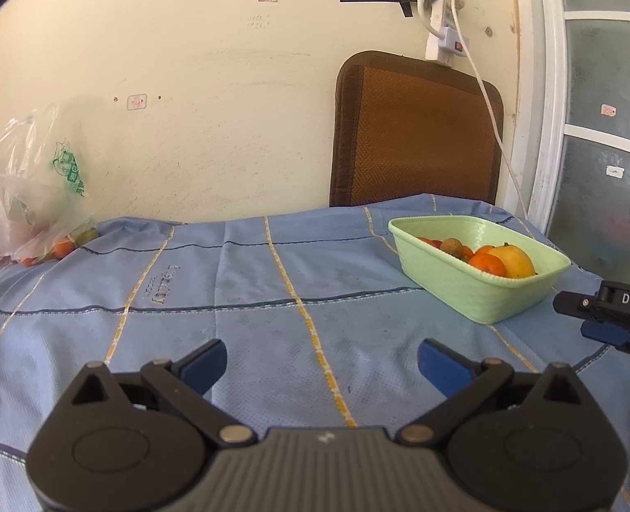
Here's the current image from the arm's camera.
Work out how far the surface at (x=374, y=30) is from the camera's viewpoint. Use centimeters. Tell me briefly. The camera is separated from the surface at (x=374, y=30) by 40.9 cm.
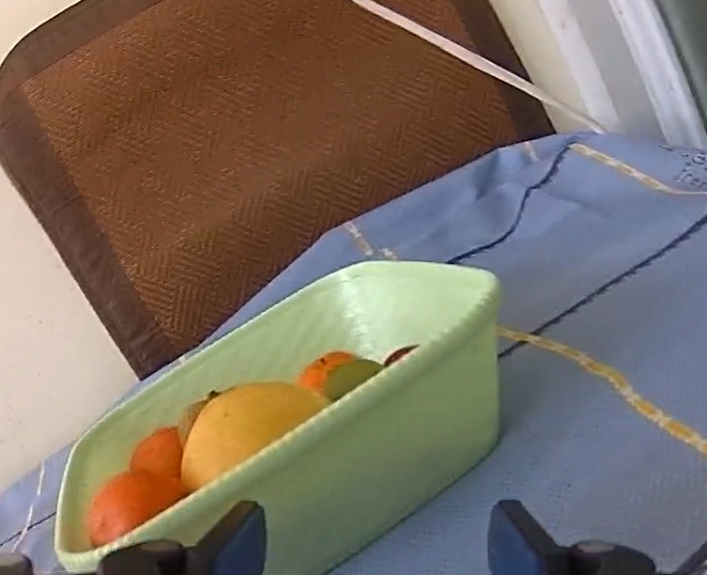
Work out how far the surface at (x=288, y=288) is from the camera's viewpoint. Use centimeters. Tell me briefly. The camera is separated from the surface at (x=288, y=288) by 50.7 cm.
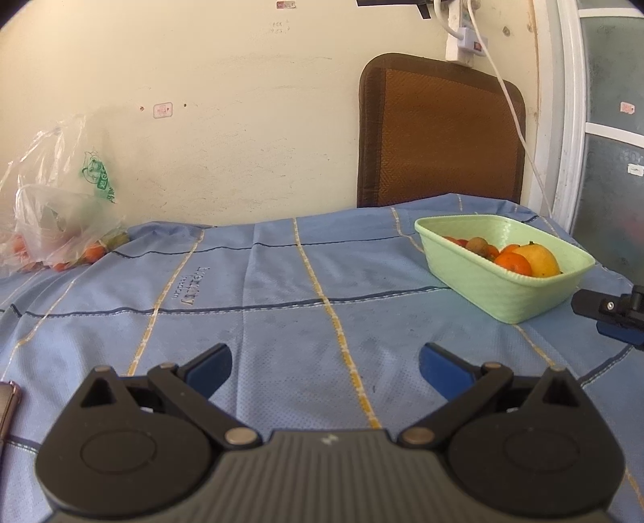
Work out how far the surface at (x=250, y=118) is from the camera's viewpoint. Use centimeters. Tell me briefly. The camera is separated from the surface at (x=250, y=118) by 40.7 cm.
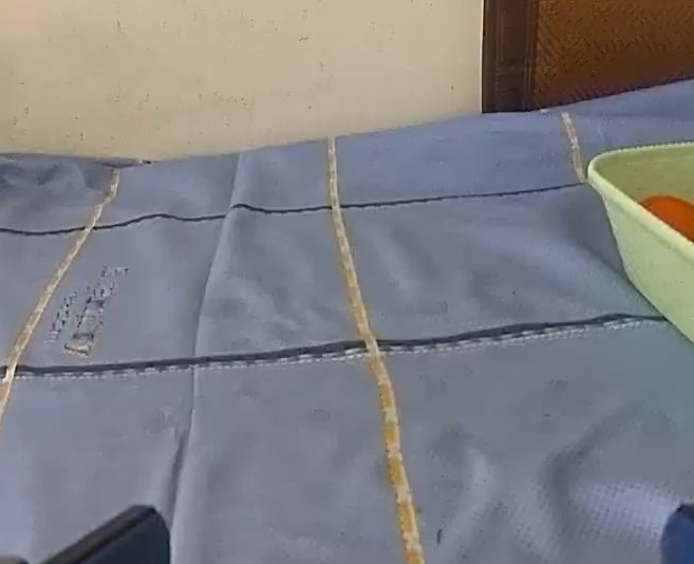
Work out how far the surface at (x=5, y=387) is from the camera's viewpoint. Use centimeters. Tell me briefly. The camera is separated from the surface at (x=5, y=387) by 30.9 cm.
